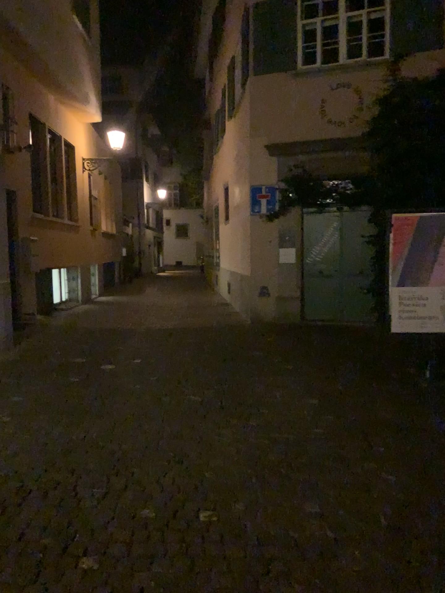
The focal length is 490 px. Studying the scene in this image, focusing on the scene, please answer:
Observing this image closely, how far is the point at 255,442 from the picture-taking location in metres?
3.94

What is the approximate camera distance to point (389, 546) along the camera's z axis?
2650 millimetres

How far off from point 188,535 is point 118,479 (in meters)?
0.77

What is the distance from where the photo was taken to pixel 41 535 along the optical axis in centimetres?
264

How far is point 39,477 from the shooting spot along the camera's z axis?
10.7ft

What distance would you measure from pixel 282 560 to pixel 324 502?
68 centimetres

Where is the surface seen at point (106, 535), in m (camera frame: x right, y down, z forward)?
(-0.62, 1.32, 2.66)

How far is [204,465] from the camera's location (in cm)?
353

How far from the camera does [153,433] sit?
160 inches

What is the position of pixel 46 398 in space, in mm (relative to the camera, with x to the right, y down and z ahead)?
(-1710, 1059, 4820)

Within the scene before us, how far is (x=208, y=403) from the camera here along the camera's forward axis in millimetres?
4840

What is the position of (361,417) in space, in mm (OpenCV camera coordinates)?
(1269, 1151, 4473)

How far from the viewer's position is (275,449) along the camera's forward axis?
12.6ft

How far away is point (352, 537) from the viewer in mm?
2738
